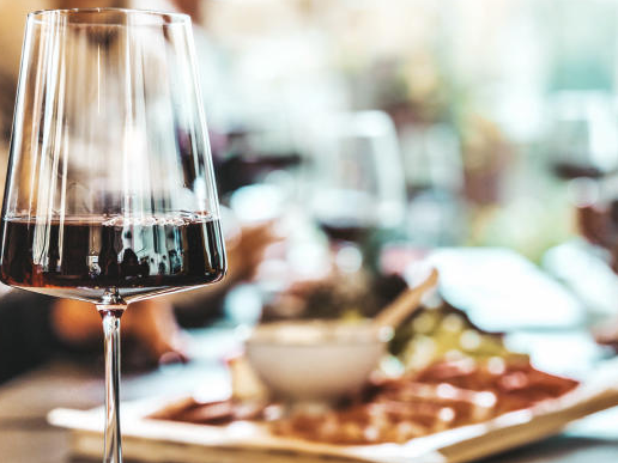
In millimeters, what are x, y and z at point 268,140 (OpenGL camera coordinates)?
(-77, 175, -2357)

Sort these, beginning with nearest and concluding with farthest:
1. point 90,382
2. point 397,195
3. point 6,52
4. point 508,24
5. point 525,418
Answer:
point 525,418, point 90,382, point 397,195, point 6,52, point 508,24

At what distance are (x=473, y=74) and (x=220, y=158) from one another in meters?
4.21

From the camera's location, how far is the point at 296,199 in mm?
2074

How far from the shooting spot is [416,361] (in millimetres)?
1470

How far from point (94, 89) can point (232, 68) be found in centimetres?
614

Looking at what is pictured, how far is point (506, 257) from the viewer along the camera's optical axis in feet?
8.72

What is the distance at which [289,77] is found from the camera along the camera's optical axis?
6.78m

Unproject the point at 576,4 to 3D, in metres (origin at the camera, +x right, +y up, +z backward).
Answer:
(1.41, 1.20, -6.37)

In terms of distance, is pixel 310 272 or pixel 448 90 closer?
pixel 310 272

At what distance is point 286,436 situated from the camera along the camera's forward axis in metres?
1.07

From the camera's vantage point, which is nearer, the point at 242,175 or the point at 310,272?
the point at 310,272

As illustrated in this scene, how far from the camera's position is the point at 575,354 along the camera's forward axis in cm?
162

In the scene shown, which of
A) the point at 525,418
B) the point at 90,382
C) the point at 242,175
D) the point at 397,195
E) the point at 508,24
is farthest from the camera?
the point at 508,24

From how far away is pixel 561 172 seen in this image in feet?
7.56

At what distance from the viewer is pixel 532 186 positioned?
21.4 ft

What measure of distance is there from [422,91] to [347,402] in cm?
551

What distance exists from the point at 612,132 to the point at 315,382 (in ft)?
2.97

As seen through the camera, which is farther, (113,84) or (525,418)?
(525,418)

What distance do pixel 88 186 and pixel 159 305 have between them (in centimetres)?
91

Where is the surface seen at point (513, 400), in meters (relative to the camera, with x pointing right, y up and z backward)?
(0.20, -0.17, -1.18)

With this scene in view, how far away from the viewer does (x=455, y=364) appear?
4.38 ft

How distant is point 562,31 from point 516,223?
3.43ft
